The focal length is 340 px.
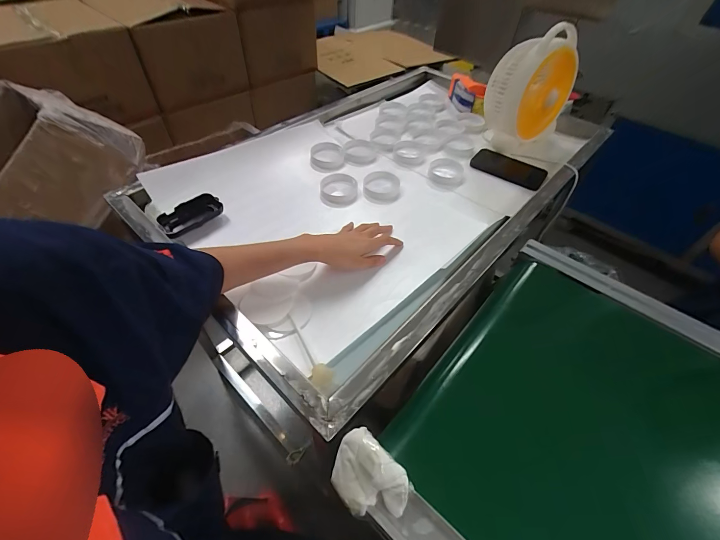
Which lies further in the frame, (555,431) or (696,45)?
(696,45)

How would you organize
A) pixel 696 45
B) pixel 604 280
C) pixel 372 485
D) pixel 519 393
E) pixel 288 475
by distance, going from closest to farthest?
pixel 372 485
pixel 604 280
pixel 519 393
pixel 288 475
pixel 696 45

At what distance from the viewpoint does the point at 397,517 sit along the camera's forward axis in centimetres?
31.9

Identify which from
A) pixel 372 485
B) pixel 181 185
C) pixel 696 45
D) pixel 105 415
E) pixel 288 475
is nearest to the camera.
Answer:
pixel 105 415

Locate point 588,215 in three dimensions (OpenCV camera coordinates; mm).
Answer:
(1060, -256, 1555)

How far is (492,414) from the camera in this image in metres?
0.594

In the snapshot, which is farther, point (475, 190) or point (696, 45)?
point (696, 45)

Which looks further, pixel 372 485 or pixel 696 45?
pixel 696 45

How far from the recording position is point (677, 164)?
131.0 centimetres

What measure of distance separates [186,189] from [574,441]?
853mm

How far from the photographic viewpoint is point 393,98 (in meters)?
1.007

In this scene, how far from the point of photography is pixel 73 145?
0.866 metres

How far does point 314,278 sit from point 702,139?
5.126ft

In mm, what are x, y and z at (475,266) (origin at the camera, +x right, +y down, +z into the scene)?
(182, -6, 529)

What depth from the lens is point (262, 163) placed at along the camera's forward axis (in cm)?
73.7

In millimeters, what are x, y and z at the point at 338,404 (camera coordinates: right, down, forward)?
(-24, 153, 385)

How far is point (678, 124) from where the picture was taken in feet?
4.381

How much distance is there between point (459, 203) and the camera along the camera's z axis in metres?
0.688

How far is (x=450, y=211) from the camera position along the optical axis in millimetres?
666

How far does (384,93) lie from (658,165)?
3.808 ft

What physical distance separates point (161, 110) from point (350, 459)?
1.763 meters

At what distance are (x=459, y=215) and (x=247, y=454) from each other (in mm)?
916

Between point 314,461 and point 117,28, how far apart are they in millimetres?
1729
